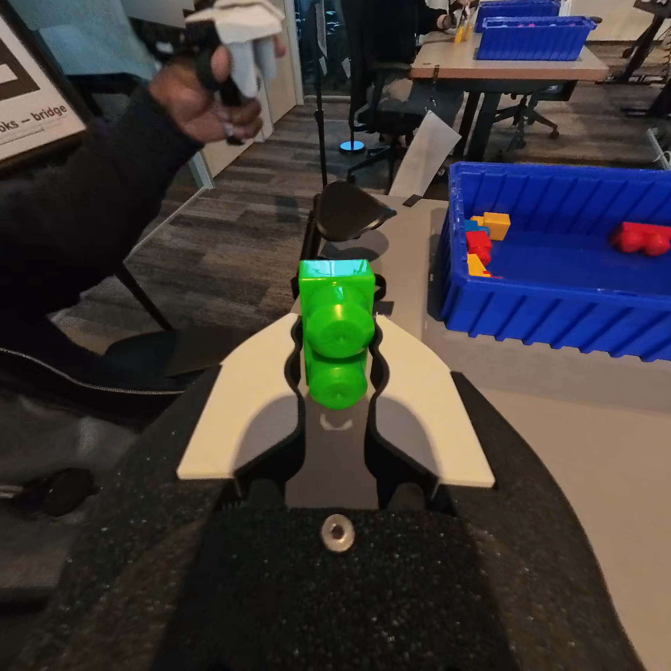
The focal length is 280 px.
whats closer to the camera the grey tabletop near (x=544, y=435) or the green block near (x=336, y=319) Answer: green block
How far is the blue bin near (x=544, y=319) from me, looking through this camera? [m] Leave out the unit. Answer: 0.312
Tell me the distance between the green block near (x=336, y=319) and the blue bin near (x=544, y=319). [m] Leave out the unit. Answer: 0.313
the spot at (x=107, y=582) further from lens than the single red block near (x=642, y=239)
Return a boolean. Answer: false
